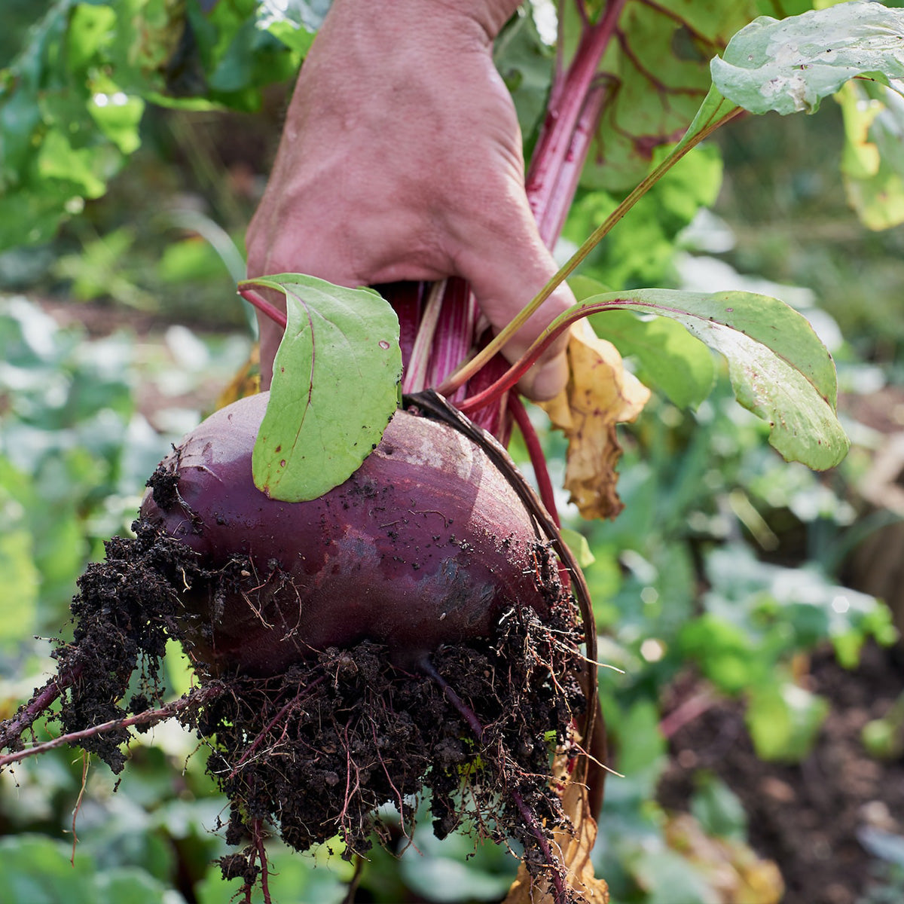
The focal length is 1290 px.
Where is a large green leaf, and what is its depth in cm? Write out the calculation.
Position in the image: (758, 362)
Opposite edges: (614, 292), (847, 438)
Apparent span = √((847 - 614)² + (438 - 292)²) = 275 px
Real span ≈ 8.1 cm
Distance = focal length × real span / apparent span = 1290 × 8.1 / 275 = 38.0 cm
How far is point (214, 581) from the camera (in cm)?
40.6
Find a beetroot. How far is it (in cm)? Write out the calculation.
Position in the image: (347, 545)
Opposite edges: (141, 512), (546, 556)
Apparent span = √((546 - 141)² + (556 - 512)²) = 407 px
Real span ≈ 12.8 cm
Distance = focal length × real span / apparent span = 1290 × 12.8 / 407 = 40.6 cm
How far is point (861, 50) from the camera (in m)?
0.36
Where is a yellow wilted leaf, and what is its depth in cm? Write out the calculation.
Position in the image: (595, 419)
Opposite edges: (591, 328), (593, 516)
Apparent span = √((593 - 591)² + (516 - 328)²) = 188 px
Real span ≈ 7.3 cm
Distance = focal length × real span / apparent span = 1290 × 7.3 / 188 = 50.1 cm
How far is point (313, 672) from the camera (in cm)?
40.3
